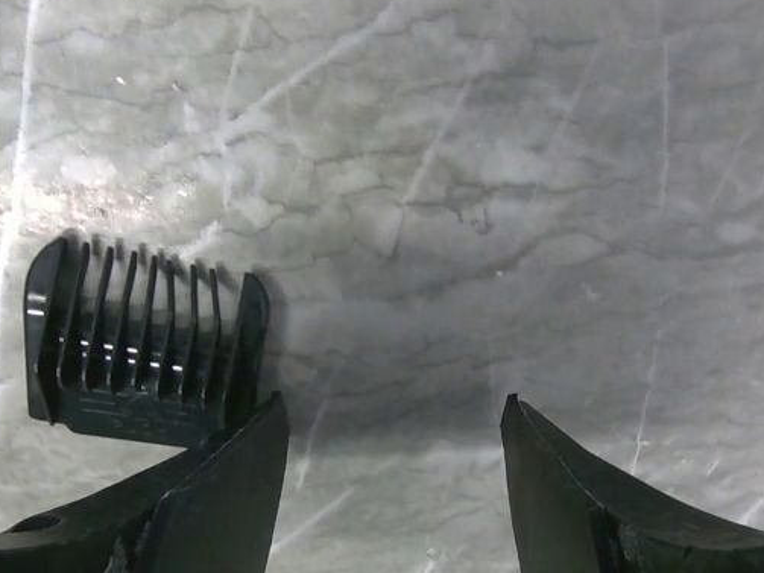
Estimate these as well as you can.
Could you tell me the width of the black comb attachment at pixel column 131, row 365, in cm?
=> Something like 5 centimetres.
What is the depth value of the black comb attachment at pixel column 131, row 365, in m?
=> 0.13 metres, roughly.
